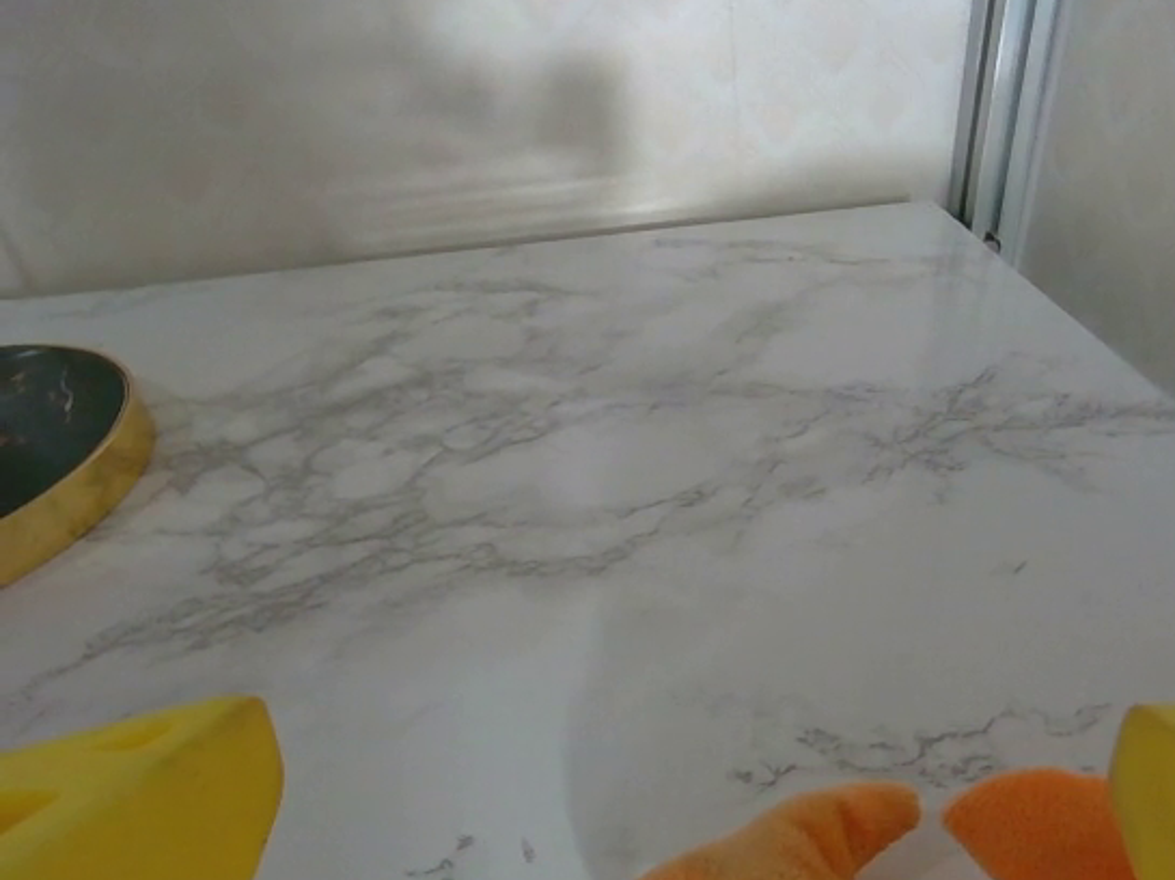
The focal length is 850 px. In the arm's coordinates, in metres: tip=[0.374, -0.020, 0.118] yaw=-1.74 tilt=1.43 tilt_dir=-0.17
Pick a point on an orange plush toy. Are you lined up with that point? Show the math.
Orange plush toy: pixel (788, 874)
Spot straight below the gripper: below the image
Offset right in the image ~ 0.014 m
Offset up in the image ~ 0.030 m
Image right, in the arm's axes = (cos(yaw), sin(yaw)) = (cos(-1.74), sin(-1.74)) = (-0.168, -0.986)
Image up, in the arm's axes = (-sin(yaw), cos(yaw)) = (0.986, -0.168)
Move = offset right * image right + offset up * image up = 0.014 * (-0.168, -0.986) + 0.030 * (0.986, -0.168) = (0.027, -0.019) m
Target = tip + move = (0.374, -0.020) + (0.027, -0.019) = (0.401, -0.039) m
Length of the move = sqrt(0.027**2 + (-0.019)**2) = 0.033 m
Lined up (within 0.02 m)? 0.033 >= 0.02, so no
